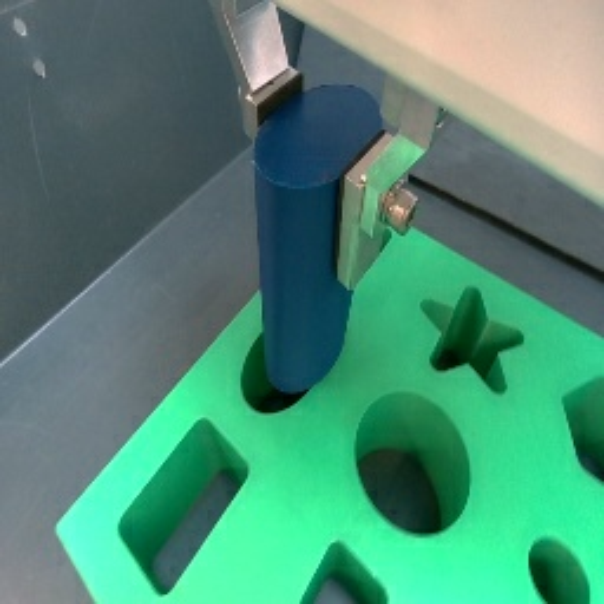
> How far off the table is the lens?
21.3 centimeters
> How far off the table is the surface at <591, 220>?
2.6 centimeters
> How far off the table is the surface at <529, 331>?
4.8 centimeters
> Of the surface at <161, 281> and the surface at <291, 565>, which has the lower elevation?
the surface at <161, 281>
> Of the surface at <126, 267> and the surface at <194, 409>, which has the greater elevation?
the surface at <194, 409>
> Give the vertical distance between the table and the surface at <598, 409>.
3.0 centimeters
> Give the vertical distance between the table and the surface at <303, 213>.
14.1 centimeters
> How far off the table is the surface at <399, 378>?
4.8 centimeters
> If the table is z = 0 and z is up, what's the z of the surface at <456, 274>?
4.8 centimeters
